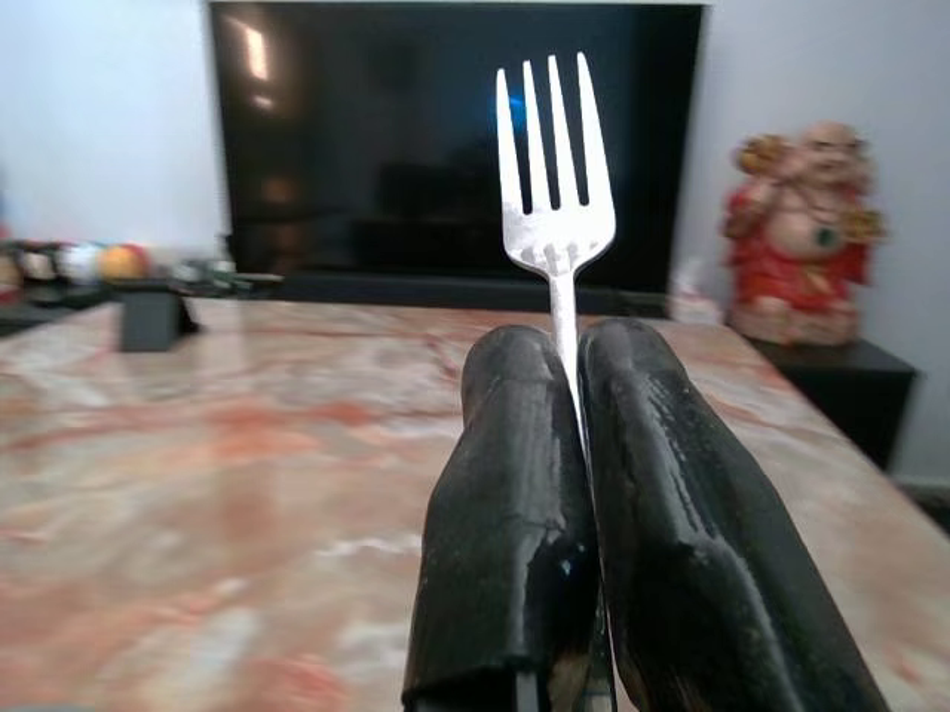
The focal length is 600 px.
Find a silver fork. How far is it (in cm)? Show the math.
Pixel: (552, 244)
Edges: (503, 235), (613, 229)
Size in the image = √((613 - 503)² + (235 - 229)²) = 110 px
True size ≈ 2.2 cm
Distance from the camera = focal length · true size / size in the image = 600 · 2.2 / 110 = 12.0 cm
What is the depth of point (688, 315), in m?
1.279
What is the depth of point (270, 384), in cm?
53.3
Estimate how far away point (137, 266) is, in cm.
150.0
